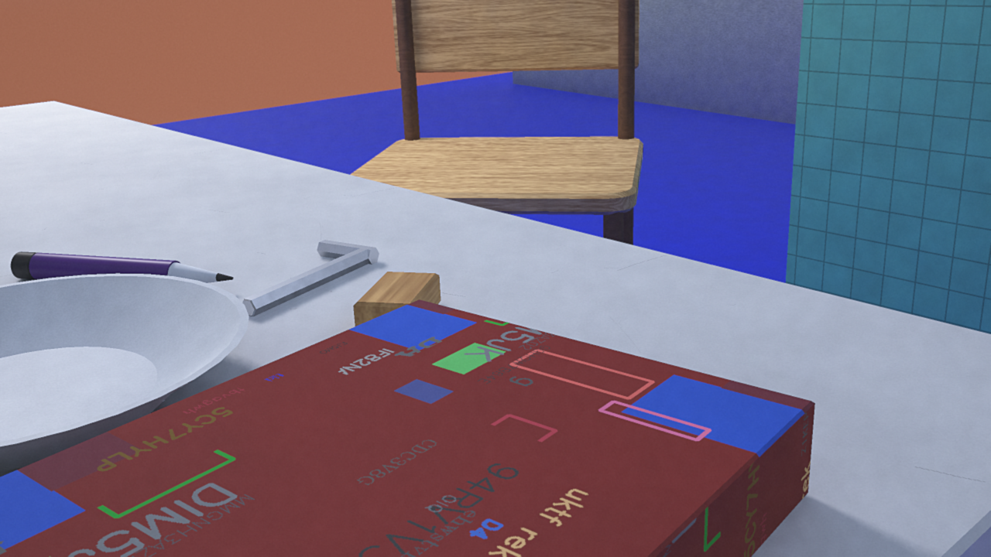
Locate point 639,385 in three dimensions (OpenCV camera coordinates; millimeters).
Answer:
(39, 29, 259)

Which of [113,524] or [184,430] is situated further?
[184,430]

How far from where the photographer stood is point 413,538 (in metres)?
0.196

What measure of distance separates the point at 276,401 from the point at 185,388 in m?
0.092

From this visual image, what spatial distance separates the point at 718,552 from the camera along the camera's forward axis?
21.3cm

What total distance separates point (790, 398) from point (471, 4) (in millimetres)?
1459

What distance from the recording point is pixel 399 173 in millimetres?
1446

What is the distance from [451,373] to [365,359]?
2.9 centimetres

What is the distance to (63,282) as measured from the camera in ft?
1.268

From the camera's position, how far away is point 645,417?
0.242m

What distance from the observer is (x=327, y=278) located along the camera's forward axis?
0.436 metres

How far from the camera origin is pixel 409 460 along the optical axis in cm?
22.6

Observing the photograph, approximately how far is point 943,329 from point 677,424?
6.90 inches

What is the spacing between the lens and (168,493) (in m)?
0.216

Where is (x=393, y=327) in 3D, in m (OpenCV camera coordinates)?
(-0.033, 0.016, 0.307)

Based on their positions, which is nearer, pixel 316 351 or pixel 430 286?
pixel 316 351

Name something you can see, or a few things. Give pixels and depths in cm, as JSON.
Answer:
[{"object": "hex key", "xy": [315, 276], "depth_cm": 43.0}]
